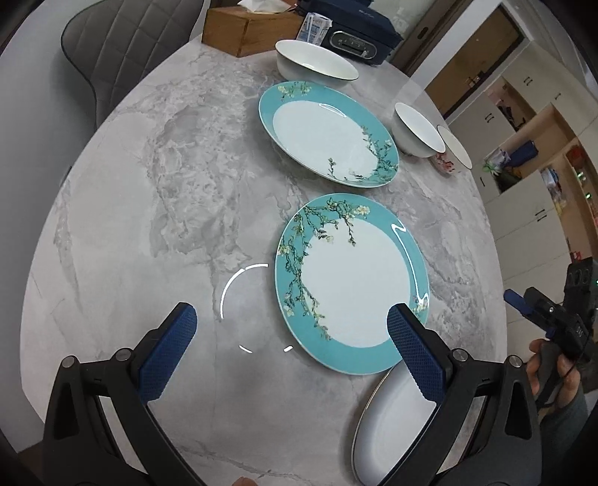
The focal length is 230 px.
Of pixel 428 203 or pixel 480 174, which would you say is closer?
pixel 428 203

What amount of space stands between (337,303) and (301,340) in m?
0.056

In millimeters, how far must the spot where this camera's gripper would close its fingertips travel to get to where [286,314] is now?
61

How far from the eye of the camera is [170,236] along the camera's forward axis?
18.9 cm

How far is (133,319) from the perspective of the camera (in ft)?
0.499

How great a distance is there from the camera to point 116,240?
16.8 centimetres

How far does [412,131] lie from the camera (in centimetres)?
30.5

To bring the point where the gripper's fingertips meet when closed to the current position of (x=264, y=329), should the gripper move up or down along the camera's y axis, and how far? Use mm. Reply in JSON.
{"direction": "down", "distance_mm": 42}

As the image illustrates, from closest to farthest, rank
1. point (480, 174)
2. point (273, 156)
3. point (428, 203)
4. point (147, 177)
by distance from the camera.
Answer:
point (147, 177) < point (273, 156) < point (428, 203) < point (480, 174)

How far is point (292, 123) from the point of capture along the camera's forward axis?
298 mm

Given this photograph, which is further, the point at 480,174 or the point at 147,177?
the point at 480,174

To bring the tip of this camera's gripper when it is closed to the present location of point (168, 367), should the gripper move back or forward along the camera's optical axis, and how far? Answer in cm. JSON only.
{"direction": "back", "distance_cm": 5.6}

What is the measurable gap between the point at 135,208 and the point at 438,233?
0.414 meters

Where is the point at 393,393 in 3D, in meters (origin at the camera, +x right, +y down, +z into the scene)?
(0.114, 0.170, 0.198)

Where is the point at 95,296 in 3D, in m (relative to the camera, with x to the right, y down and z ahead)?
(-0.171, 0.049, 0.144)

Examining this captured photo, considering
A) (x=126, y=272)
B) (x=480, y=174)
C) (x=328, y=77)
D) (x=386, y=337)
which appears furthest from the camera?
(x=480, y=174)

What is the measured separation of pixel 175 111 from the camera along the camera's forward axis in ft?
0.792

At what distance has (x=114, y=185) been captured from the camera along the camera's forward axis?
18.3 centimetres

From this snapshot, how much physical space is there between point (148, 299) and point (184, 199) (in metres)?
0.101

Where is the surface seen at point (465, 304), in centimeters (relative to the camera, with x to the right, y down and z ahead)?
(28.7, 10.4, 29.0)

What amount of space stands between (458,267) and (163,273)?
41.6 centimetres

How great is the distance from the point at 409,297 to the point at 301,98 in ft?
1.065

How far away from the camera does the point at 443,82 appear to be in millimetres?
1993

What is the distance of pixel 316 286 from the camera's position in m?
0.216

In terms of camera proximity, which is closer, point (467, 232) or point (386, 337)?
point (386, 337)

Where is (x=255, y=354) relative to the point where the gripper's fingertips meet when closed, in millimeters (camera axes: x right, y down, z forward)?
(-30, 61, 47)

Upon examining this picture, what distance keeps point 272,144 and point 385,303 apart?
0.233 m
